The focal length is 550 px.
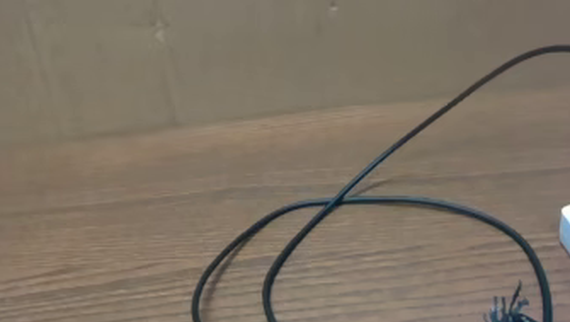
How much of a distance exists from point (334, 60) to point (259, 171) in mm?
163

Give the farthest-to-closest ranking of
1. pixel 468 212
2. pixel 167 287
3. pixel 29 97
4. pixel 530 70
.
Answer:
pixel 29 97 → pixel 530 70 → pixel 468 212 → pixel 167 287

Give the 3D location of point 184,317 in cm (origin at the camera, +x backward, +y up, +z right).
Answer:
(-37.2, -10.5, -6.8)

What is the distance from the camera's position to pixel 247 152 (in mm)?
570

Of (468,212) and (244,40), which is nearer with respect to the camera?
(468,212)

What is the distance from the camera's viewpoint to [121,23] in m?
0.599

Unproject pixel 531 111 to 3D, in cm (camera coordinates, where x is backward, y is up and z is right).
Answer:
(-56.0, 4.9, 23.7)

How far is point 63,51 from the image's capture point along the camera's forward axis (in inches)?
24.34

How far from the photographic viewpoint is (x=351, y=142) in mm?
557

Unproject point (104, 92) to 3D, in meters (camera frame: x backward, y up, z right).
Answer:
(-0.639, 0.081, -0.216)

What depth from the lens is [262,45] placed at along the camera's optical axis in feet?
1.984

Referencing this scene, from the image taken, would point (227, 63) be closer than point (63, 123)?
Yes

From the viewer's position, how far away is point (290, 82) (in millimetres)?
624

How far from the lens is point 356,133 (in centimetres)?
57.0

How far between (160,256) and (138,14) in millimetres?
294

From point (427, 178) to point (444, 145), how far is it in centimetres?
5.7

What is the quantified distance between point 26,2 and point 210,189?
1.029 feet

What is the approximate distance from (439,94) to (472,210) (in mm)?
220

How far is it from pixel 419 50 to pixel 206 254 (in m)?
0.327

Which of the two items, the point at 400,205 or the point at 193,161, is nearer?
the point at 400,205

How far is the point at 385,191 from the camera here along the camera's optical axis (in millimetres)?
475

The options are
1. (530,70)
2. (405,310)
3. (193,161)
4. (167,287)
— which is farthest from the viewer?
(530,70)

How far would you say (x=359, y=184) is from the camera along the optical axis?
1.599 ft
